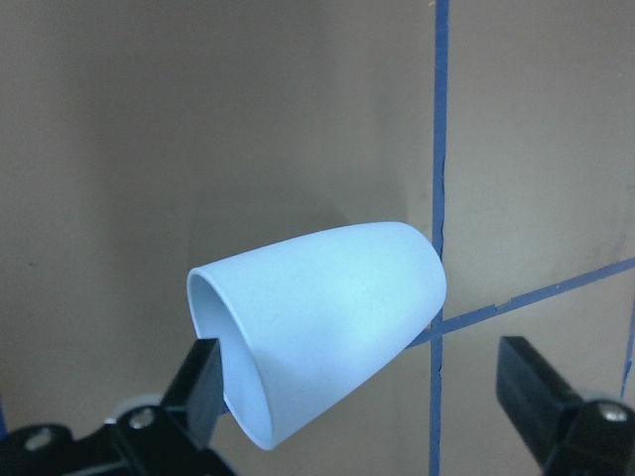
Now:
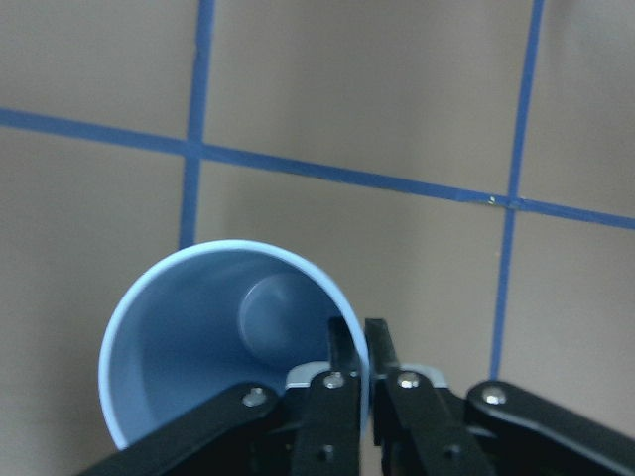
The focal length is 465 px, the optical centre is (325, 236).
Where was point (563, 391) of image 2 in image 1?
[579, 215]
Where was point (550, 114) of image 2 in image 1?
out of view
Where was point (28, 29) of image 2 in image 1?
out of view
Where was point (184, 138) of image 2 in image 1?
out of view
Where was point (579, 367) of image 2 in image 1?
[595, 183]
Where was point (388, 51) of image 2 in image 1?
out of view
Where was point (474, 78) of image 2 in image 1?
out of view
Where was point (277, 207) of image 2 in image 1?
[153, 13]
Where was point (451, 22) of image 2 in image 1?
out of view
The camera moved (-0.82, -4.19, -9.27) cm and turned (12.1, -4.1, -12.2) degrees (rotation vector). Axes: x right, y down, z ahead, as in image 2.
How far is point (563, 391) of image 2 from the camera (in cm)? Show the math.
Match in image 1: (579, 215)
Lens distortion: small
Corrected for the turn = (579, 215) rotated by (-12.1, 4.1, 12.2) degrees = (619, 377)
Parallax in x = 619 − 563 = 56 px
Pixels from centre = 619 − 325 = 294 px
Depth = (focal length × move right − pixels from centre × move ahead) ÷ parallax = (465 × (-0.82) − 294 × (-9.27)) ÷ 56 = (-381.3 − (-2725.38)) ÷ 56 = 2344.08 ÷ 56 = 41.9 cm
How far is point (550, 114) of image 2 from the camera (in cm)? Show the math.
Match in image 1: out of view, so can't triangulate
Estimated depth ≈ 38.0 cm
